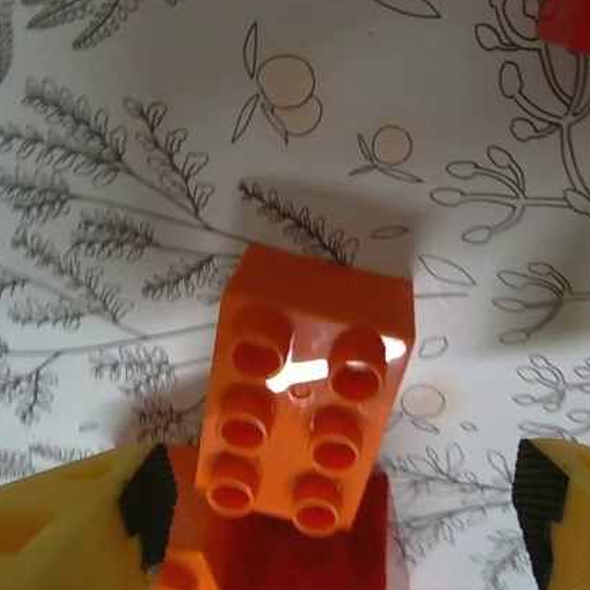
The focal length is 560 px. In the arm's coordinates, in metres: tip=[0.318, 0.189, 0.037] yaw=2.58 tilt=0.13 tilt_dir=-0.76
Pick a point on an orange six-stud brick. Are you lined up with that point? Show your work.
Orange six-stud brick: at (306, 397)
Going straight down, the gripper lands at: (346, 457)
Gap right in the picture ≈ -0.006 m
Gap up in the picture ≈ 0.010 m
Picture right, in the arm's axes = (cos(yaw), sin(yaw)) = (cos(2.58), sin(2.58)) = (-0.846, 0.533)
Picture up, in the arm's axes = (-sin(yaw), cos(yaw)) = (-0.533, -0.846)
Move = gap right · picture right + gap up · picture up = -0.006 · (-0.846, 0.533) + 0.010 · (-0.533, -0.846) = (0.000, -0.012) m
New position = tip + move = (0.318, 0.189) + (0.000, -0.012) = (0.318, 0.177) m
Distance to move = √(0.000² + (-0.012)²) = 0.012 m
Lined up (within 0.02 m)? 0.012 < 0.02, so yes
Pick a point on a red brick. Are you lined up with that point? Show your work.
Red brick: at (292, 562)
Going straight down, the gripper lands at: (346, 457)
Gap right in the picture ≈ -0.011 m
Gap up in the picture ≈ -0.029 m
Picture right, in the arm's axes = (cos(yaw), sin(yaw)) = (cos(2.58), sin(2.58)) = (-0.846, 0.533)
Picture up, in the arm's axes = (-sin(yaw), cos(yaw)) = (-0.533, -0.846)
Move = gap right · picture right + gap up · picture up = -0.011 · (-0.846, 0.533) + (-0.029) · (-0.533, -0.846) = (0.025, 0.019) m
New position = tip + move = (0.318, 0.189) + (0.025, 0.019) = (0.343, 0.208) m
Distance to move = √(0.025² + 0.019²) = 0.031 m
Lined up (within 0.02 m)? 0.031 ≥ 0.02, so no
